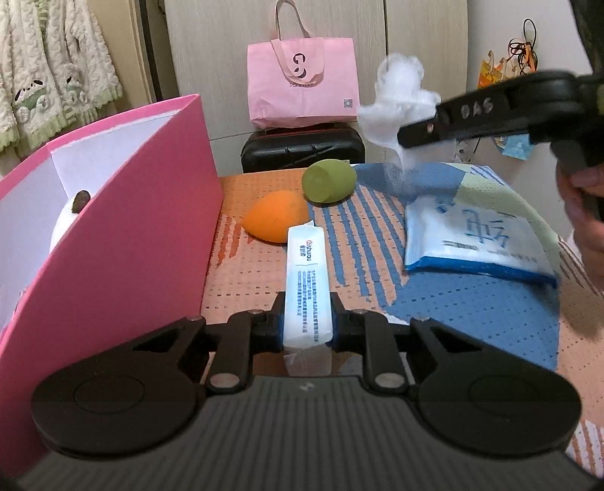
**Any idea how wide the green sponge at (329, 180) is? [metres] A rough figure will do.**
Edge to edge, the green sponge at (329, 180) spans 0.05 metres.

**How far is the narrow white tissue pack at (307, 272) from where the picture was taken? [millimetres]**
From the lens, the narrow white tissue pack at (307, 272) is about 140 millimetres away.

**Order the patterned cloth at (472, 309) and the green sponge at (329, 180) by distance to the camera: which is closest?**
Looking at the patterned cloth at (472, 309) and the green sponge at (329, 180), the camera sits closer to the patterned cloth.

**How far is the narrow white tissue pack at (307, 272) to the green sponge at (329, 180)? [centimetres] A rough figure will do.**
The segment joining the narrow white tissue pack at (307, 272) and the green sponge at (329, 180) has a length of 12 centimetres.

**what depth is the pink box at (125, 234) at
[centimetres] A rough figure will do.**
In this image, the depth of the pink box at (125, 234) is roughly 9 centimetres.

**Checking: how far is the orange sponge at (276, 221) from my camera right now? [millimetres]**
Relative to the camera, the orange sponge at (276, 221) sits at a depth of 200 millimetres.

